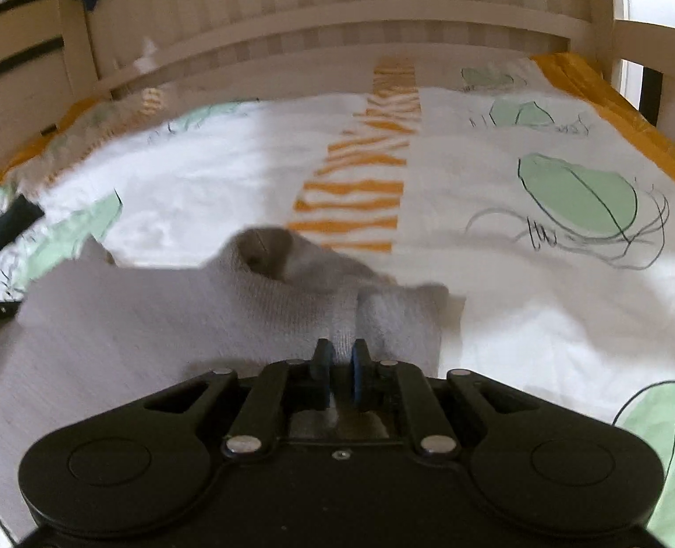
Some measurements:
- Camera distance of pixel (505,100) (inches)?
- 18.5in
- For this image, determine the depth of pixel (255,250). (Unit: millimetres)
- 174mm
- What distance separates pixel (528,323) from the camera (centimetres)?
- 15.9cm
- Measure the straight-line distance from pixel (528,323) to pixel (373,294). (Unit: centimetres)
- 9.1cm
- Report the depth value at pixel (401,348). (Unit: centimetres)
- 14.1cm
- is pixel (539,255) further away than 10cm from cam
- yes
